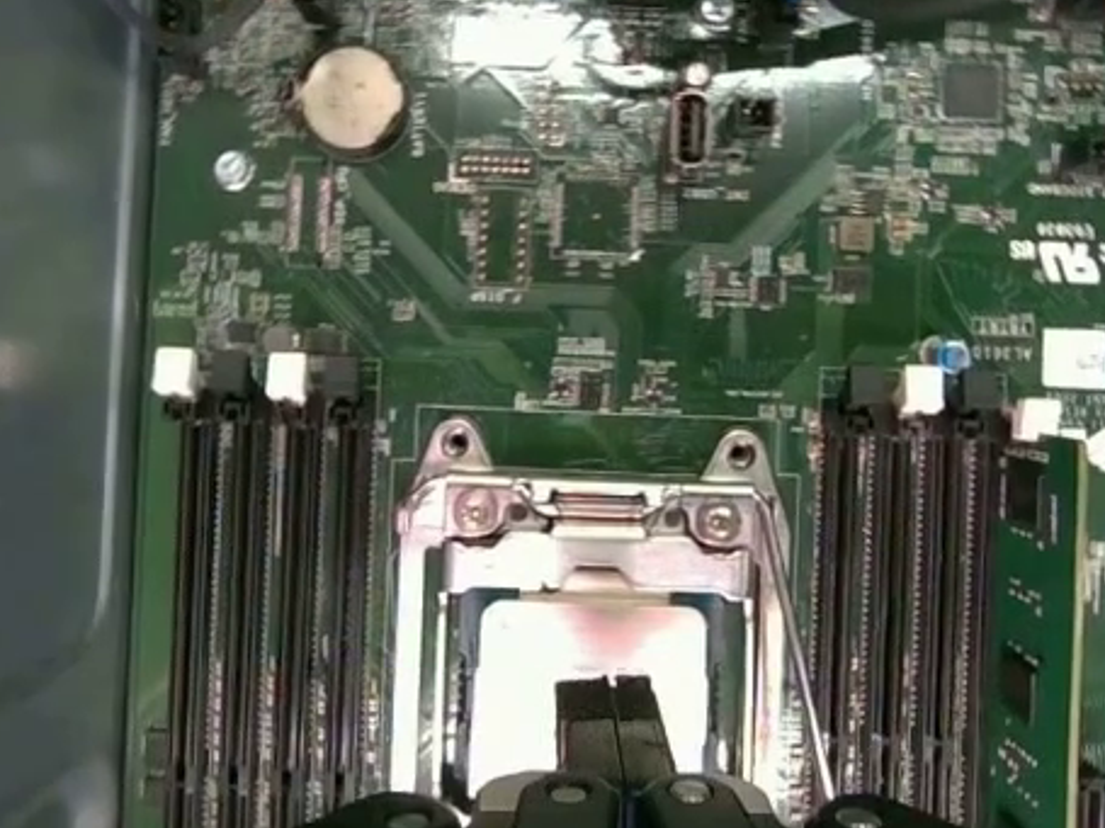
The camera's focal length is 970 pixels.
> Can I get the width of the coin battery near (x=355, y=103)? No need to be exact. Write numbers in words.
two centimetres
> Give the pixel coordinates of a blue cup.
no blue cup in this image
